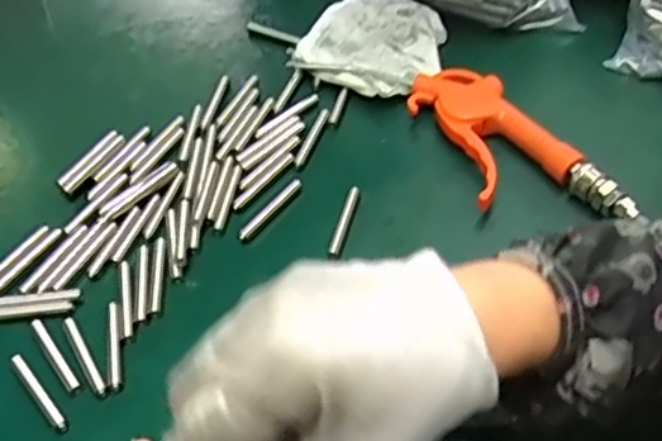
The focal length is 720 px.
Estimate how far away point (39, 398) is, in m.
0.39
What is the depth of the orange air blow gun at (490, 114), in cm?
49.4
